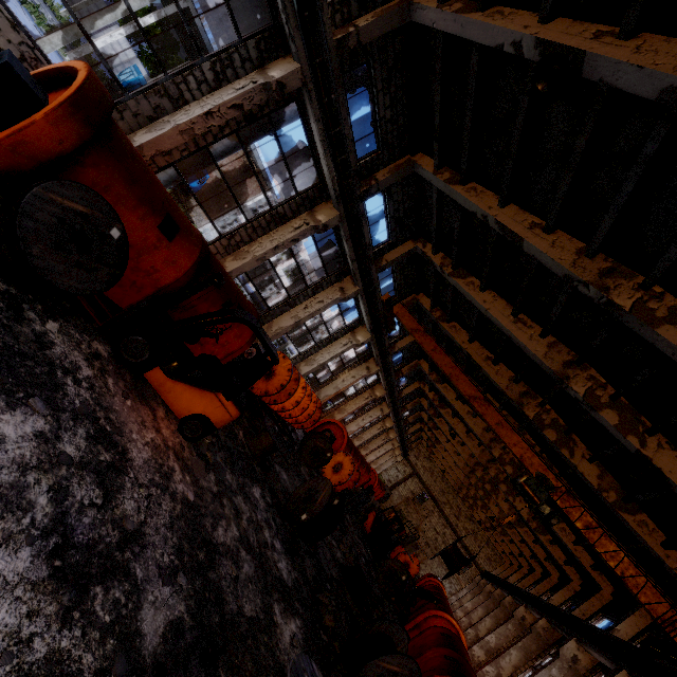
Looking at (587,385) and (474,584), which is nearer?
(587,385)

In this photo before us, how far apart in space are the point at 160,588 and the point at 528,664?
23.2 m

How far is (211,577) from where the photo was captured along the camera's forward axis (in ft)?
16.5

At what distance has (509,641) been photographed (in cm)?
2188

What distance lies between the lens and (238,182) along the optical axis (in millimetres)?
34000

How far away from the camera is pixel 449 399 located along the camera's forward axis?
2606 cm

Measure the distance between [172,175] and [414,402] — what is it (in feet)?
101

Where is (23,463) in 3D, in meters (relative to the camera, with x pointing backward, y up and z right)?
(-3.34, -1.24, -3.10)

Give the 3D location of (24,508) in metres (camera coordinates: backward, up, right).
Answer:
(-3.13, -1.57, -2.90)

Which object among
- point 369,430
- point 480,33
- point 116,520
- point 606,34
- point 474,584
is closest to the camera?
point 116,520

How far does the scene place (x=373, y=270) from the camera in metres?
15.7

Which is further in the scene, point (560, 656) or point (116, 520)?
point (560, 656)

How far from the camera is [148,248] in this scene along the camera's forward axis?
6.46 meters

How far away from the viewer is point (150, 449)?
540 centimetres

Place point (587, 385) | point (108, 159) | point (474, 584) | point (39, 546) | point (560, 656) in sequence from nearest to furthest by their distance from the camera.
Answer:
point (39, 546)
point (108, 159)
point (587, 385)
point (560, 656)
point (474, 584)

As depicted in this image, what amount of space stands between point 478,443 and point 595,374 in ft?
57.2

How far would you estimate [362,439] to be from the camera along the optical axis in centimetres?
3491

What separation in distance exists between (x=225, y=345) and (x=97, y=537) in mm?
6047

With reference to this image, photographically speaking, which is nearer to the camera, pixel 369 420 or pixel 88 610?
pixel 88 610

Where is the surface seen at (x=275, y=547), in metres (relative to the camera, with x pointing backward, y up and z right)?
(-7.79, -4.80, -1.45)

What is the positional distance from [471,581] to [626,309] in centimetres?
4606

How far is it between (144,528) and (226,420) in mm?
2516

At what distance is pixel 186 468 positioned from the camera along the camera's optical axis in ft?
19.9
